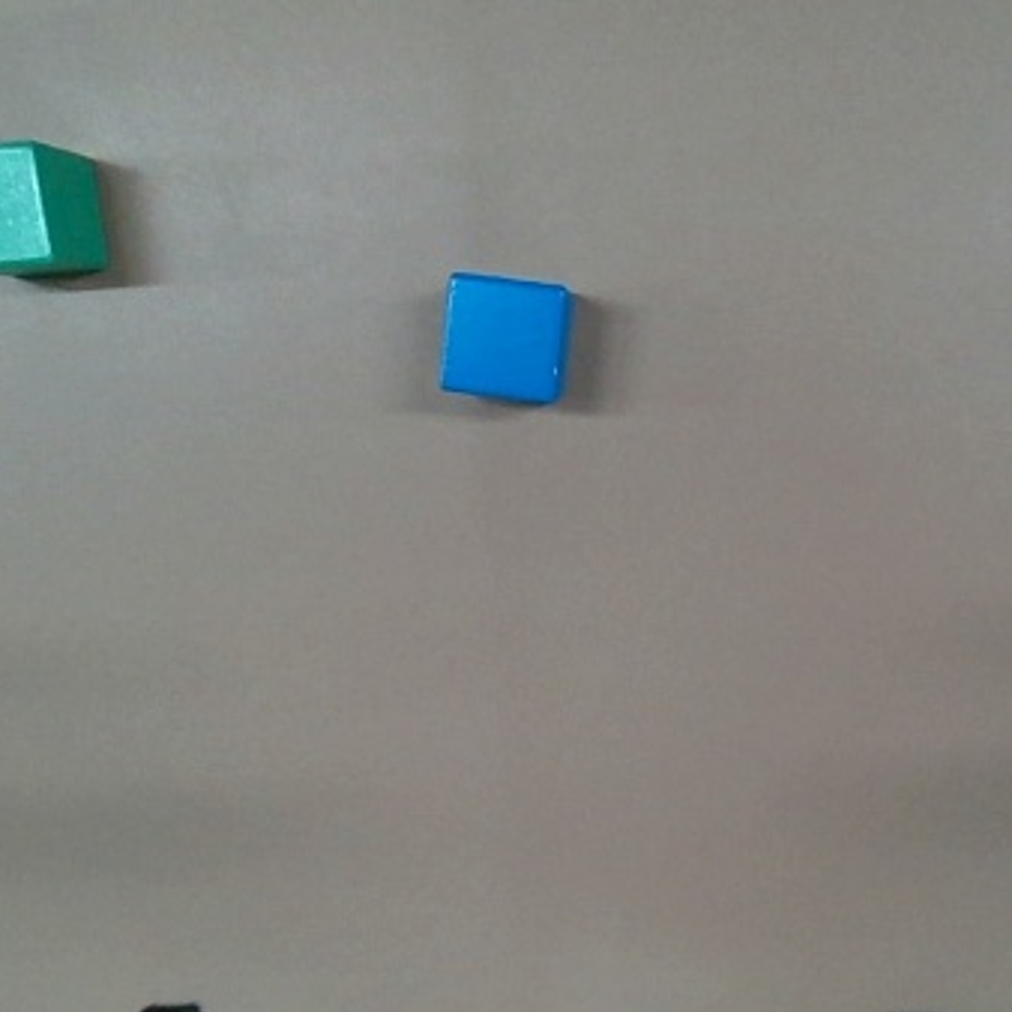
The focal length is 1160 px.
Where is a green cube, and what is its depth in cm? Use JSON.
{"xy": [16, 205], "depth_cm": 48.8}
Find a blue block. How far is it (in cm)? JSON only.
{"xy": [510, 330], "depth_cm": 49.5}
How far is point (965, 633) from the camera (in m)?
0.57
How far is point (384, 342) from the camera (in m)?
0.55
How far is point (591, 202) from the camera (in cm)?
52.6
